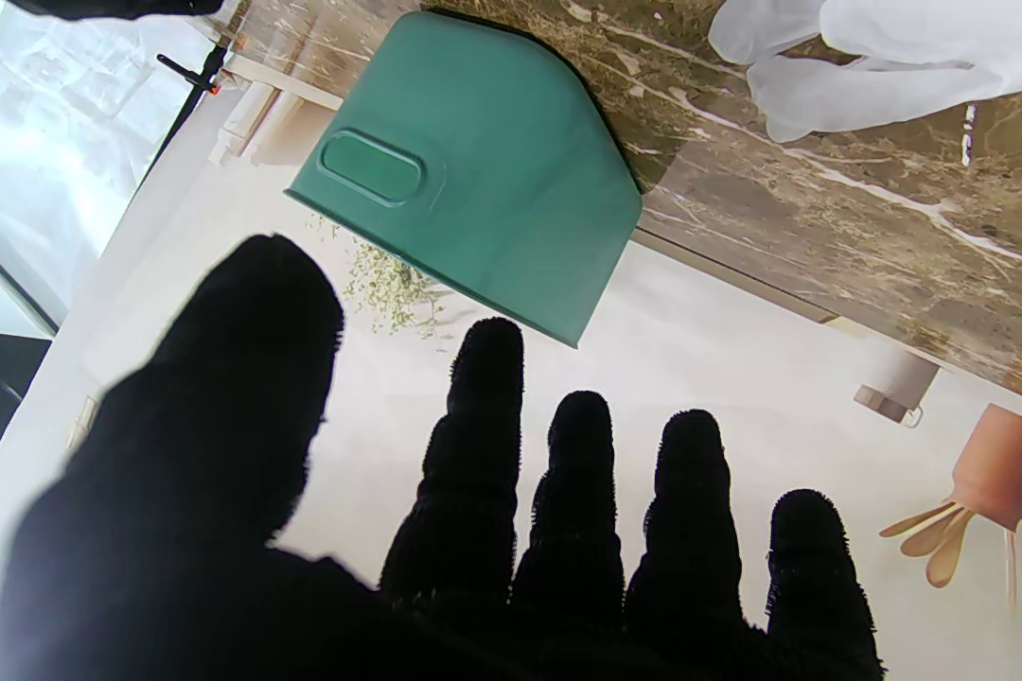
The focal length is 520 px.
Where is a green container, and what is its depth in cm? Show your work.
Pixel: (466, 168)
Edges: (428, 274), (554, 55)
Size in the image = √((554 - 428)² + (274 - 55)²) = 253 px
Actual size ≈ 14.3 cm
Distance = focal length × actual size / size in the image = 520 × 14.3 / 253 = 29.4 cm
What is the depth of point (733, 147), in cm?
29.2
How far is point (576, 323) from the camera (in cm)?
43.7
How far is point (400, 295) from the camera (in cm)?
74.8
